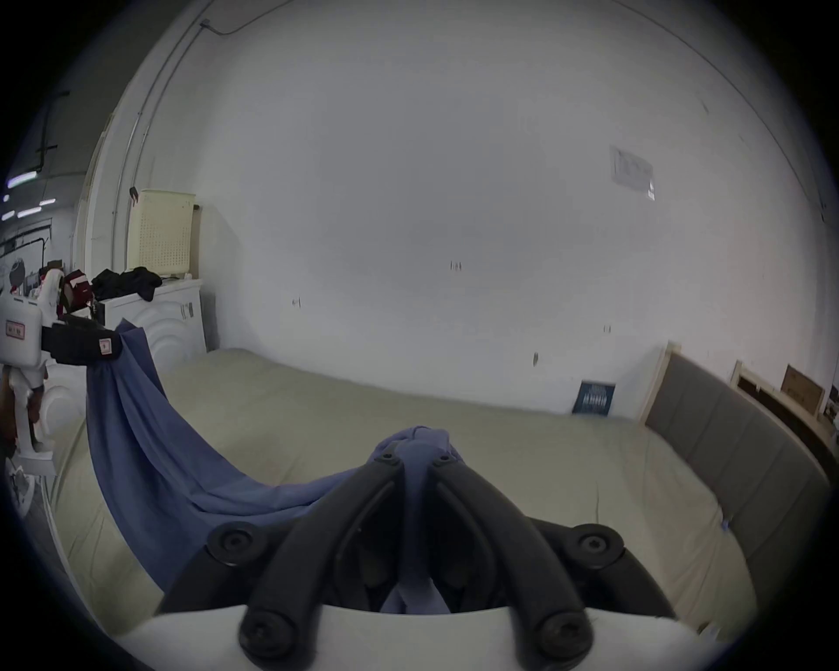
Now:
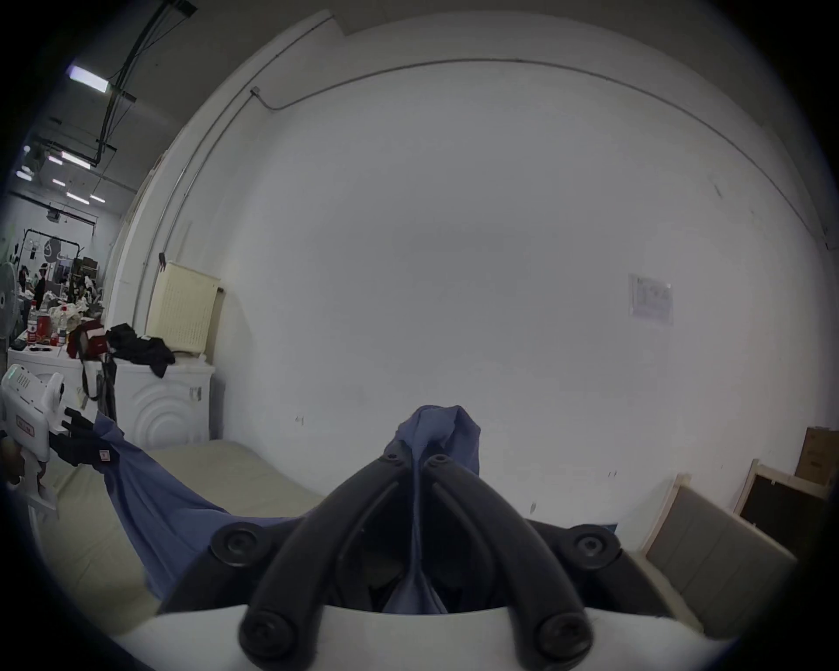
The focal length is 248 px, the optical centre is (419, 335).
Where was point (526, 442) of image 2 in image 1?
[522, 290]
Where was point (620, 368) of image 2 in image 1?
[606, 227]
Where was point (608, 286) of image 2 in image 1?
[591, 155]
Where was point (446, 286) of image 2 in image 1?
[433, 148]
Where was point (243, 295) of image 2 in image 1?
[221, 204]
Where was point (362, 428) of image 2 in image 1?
[361, 293]
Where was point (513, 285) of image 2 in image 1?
[498, 146]
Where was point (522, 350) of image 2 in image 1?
[511, 202]
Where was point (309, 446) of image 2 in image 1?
[308, 326]
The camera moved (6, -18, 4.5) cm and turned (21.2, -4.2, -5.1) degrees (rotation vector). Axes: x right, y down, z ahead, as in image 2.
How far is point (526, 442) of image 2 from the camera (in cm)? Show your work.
Match in image 1: (522, 290)
Lens distortion: too large to triangulate
Depth ≈ 71.9 cm
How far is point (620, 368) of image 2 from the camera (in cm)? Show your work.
Match in image 1: (606, 227)
Lens distortion: too large to triangulate
Depth ≈ 66.3 cm
